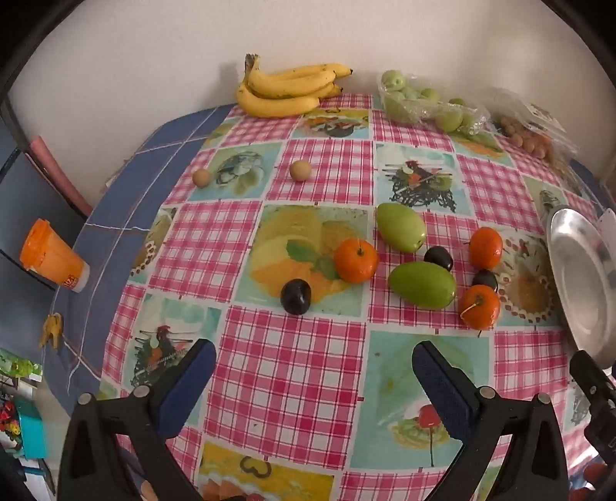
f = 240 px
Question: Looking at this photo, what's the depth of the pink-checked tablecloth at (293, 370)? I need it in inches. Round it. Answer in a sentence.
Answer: The pink-checked tablecloth at (293, 370) has a depth from the camera of 7 inches.

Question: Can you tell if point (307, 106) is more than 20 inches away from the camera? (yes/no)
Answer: no

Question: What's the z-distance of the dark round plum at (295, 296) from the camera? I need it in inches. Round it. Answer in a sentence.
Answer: Looking through the camera, the dark round plum at (295, 296) is about 7 inches away.

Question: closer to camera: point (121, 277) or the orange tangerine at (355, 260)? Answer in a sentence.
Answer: Of the two, point (121, 277) and the orange tangerine at (355, 260), the one nearest the camera is the orange tangerine at (355, 260).

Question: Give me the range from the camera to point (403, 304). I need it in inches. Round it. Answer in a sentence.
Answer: The distance between the lens and point (403, 304) is 7 inches.

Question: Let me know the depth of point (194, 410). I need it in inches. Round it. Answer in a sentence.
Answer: The camera is separated from point (194, 410) by 7 inches.

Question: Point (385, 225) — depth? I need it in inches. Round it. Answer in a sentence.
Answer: Along the camera's viewing axis, point (385, 225) is 8 inches out.

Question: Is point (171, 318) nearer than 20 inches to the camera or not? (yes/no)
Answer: yes

